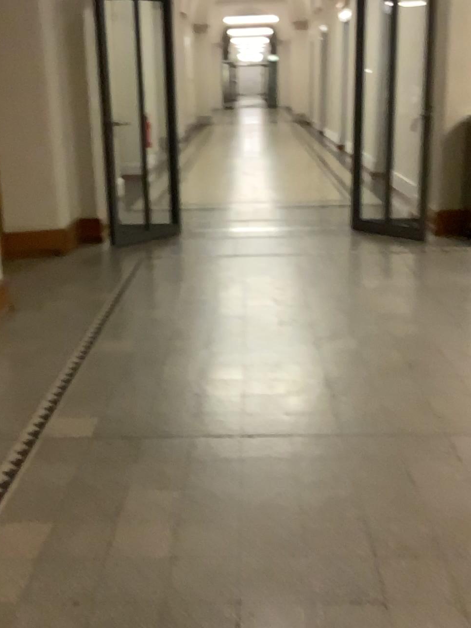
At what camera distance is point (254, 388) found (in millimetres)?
3620

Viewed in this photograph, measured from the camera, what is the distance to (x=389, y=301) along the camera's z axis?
16.0 ft

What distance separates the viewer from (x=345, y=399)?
3482 millimetres

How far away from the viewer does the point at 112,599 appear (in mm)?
2188

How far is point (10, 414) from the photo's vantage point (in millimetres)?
3387

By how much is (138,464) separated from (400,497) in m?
0.95

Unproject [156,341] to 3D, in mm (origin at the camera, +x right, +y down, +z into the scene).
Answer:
(-433, 149, 4282)

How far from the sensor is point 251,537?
247cm

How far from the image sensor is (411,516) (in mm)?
2571

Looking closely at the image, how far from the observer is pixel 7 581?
227 centimetres

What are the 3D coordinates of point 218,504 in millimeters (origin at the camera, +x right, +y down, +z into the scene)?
(-58, 638, 2652)

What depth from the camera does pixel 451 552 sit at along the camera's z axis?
7.79 feet

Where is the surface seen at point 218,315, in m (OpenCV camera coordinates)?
(-0.10, 0.01, 4.67)
